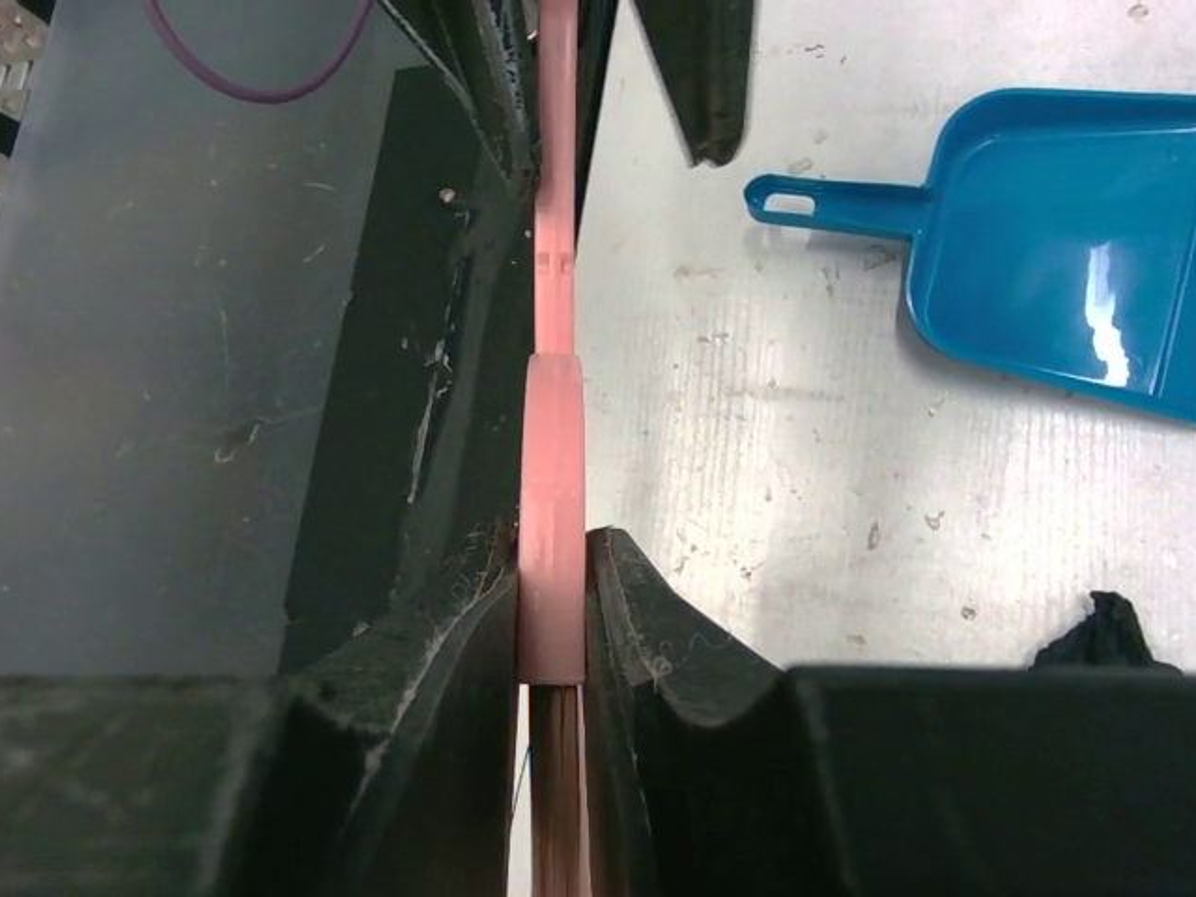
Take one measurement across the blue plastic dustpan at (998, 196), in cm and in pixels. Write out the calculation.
Real span ≈ 11.5 cm
Edges: (963, 360), (1022, 90)
Span in pixels = √((1022 − 963)² + (360 − 90)²) = 276 px
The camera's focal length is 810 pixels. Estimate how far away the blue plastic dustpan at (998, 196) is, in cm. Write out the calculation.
Distance = focal length × real span ÷ span in pixels = 810 × 11.5 ÷ 276 = 33.8 cm
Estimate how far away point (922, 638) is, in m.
0.317
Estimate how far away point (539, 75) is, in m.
0.152
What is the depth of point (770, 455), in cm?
35.6
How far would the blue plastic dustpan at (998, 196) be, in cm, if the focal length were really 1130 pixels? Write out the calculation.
Distance = focal length × real span ÷ span in pixels = 1130 × 11.5 ÷ 276 = 47.1 cm
